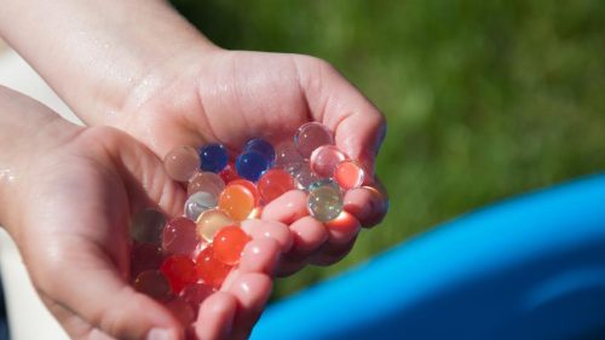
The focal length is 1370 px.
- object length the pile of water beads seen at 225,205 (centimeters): 9.1
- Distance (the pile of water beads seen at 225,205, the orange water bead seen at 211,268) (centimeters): 3.9
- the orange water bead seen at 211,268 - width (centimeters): 1.4
